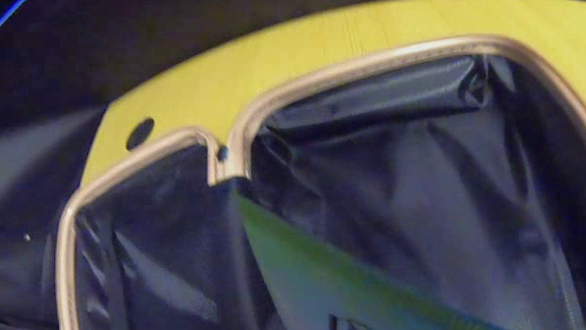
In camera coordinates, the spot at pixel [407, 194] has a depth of 0.208 meters.
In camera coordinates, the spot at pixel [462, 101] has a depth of 0.217 meters.
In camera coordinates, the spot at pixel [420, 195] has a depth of 0.204 meters.
